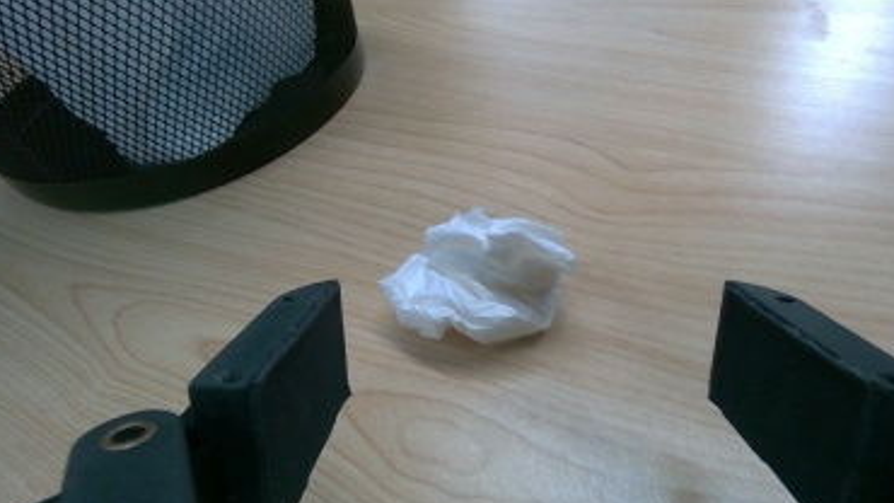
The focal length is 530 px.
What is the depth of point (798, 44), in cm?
23.3
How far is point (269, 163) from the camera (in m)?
0.232
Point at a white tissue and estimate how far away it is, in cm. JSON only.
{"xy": [474, 286], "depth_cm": 14.6}
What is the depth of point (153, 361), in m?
0.166
